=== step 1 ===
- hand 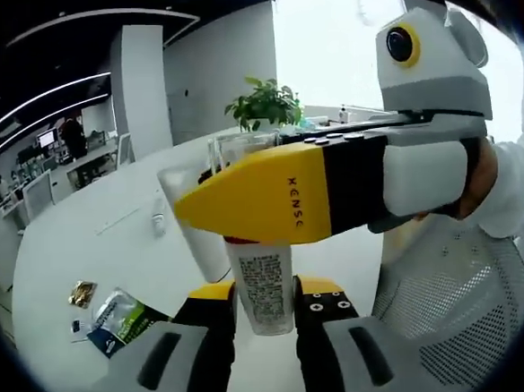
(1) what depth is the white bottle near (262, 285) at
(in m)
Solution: 0.09 m.
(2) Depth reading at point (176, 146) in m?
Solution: 1.10 m.
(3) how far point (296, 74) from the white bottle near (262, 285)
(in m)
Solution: 2.60 m.
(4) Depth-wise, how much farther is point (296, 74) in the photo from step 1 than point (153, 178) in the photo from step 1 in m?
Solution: 1.43 m.
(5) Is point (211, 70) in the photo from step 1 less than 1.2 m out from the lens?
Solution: No.
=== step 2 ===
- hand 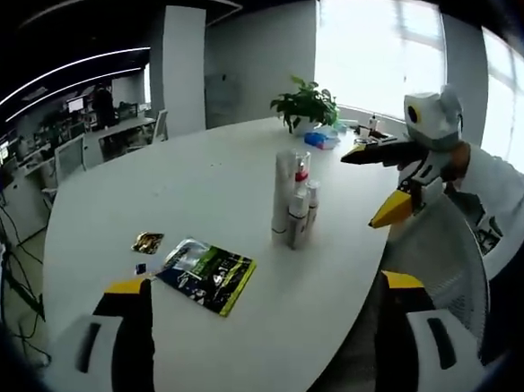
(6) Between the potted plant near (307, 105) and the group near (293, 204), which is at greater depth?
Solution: The potted plant.
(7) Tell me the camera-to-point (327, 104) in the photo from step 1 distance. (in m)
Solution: 2.08 m.
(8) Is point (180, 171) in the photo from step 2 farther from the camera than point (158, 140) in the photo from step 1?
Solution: No.
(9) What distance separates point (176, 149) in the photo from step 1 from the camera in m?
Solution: 1.01 m.
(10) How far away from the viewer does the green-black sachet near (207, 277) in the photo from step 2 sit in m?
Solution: 0.29 m.
